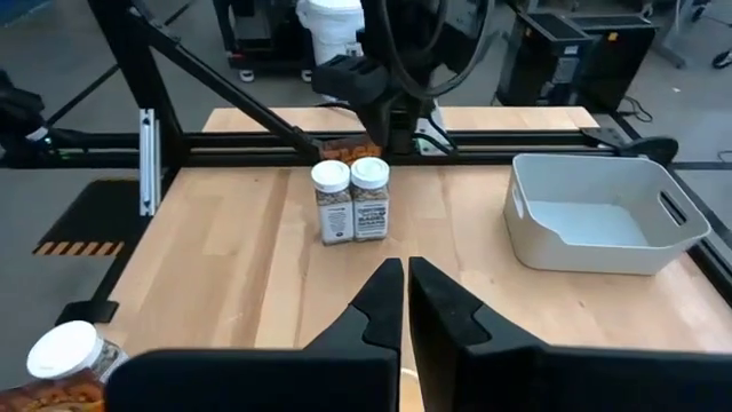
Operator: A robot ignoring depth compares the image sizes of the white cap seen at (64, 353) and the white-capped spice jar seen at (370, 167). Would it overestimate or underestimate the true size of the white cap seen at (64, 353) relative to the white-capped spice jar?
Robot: overestimate
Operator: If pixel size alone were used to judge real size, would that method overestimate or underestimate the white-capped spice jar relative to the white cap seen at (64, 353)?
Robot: underestimate
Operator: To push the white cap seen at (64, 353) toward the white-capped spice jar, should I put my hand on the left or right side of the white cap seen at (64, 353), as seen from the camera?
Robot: left
